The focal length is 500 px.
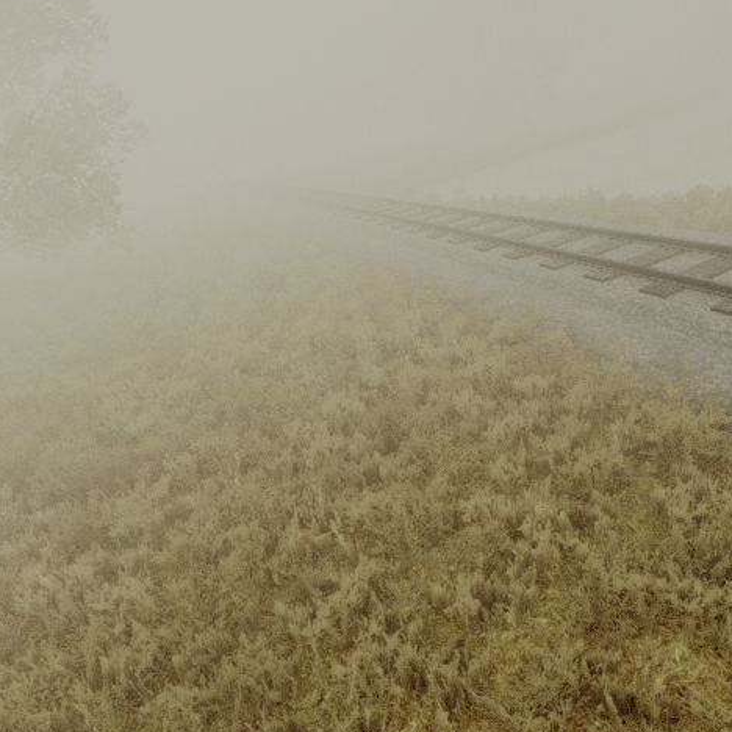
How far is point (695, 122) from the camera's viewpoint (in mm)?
33695

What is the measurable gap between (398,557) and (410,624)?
89cm

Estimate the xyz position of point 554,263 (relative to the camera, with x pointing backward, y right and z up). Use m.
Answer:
(-9.79, 3.78, 2.06)

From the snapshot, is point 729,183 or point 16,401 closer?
point 16,401

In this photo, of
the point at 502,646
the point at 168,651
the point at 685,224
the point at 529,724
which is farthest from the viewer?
the point at 685,224

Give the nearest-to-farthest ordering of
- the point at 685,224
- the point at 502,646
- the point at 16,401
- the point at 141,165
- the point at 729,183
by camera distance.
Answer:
the point at 502,646, the point at 16,401, the point at 685,224, the point at 729,183, the point at 141,165

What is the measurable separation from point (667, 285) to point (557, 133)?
110 feet

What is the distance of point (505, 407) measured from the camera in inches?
243

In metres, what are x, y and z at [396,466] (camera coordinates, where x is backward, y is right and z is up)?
(-6.00, 0.37, -1.19)

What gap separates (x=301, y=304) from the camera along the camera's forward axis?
12.4 metres

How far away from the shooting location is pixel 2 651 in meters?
5.04

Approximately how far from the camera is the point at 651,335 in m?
6.89

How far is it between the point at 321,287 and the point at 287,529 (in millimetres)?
8328

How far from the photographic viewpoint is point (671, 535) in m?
4.19

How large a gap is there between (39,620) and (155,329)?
309 inches

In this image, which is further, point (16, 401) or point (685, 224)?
point (685, 224)

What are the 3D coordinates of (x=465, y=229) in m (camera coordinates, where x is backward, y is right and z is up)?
(-14.09, 2.86, 3.93)

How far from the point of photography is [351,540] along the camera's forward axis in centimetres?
500

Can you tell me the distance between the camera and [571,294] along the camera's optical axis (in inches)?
341

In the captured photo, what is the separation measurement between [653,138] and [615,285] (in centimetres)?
2996

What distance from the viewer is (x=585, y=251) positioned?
33.1 ft

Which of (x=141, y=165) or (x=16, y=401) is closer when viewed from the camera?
(x=16, y=401)
